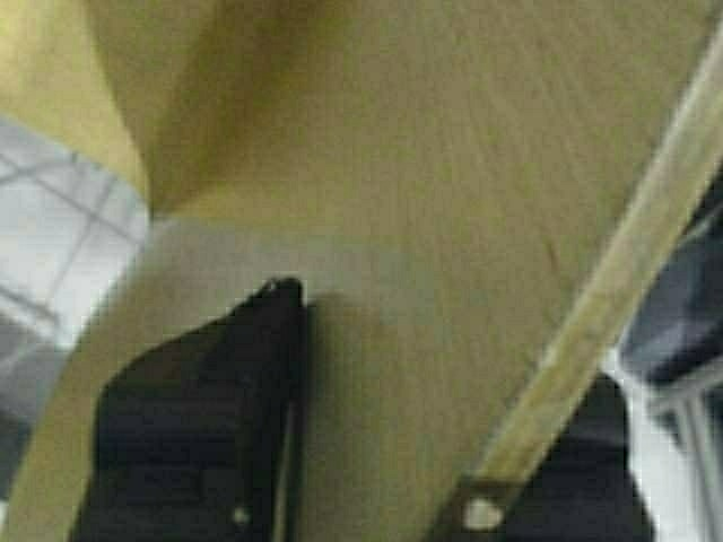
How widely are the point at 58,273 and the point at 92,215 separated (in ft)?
0.460

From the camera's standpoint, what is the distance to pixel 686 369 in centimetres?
108.2

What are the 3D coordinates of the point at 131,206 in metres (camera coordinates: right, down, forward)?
(-0.361, -0.064, 1.000)

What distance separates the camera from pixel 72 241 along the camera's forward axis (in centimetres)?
105.5

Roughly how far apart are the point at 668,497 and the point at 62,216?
1.043 m

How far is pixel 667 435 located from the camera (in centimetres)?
114.7

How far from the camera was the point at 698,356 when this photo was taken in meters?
1.056

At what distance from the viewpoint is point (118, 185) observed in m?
0.982

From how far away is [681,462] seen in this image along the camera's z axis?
3.901 ft

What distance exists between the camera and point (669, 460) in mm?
1155

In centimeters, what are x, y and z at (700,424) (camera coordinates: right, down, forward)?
(46.1, 25.9, 110.8)

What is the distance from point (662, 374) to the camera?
1084mm

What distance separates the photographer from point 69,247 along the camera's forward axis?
3.490 feet

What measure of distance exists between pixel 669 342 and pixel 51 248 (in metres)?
0.898

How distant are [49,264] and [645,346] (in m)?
0.877

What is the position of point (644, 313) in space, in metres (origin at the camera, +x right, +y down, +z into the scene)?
(0.337, 0.082, 0.996)
